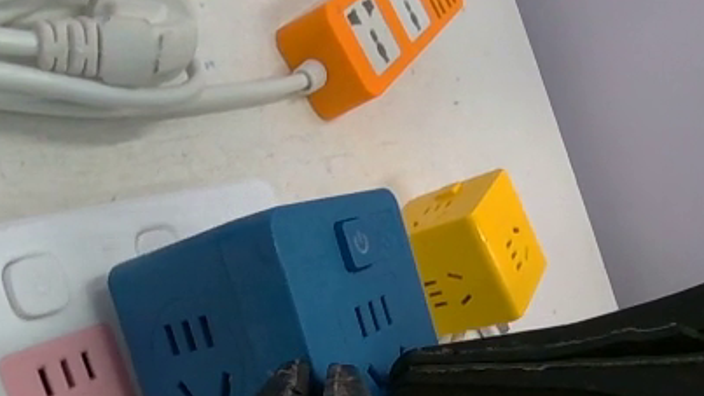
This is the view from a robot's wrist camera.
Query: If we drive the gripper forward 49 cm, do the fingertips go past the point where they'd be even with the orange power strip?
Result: yes
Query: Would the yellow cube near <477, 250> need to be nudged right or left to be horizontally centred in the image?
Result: left
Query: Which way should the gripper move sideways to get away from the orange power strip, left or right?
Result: left
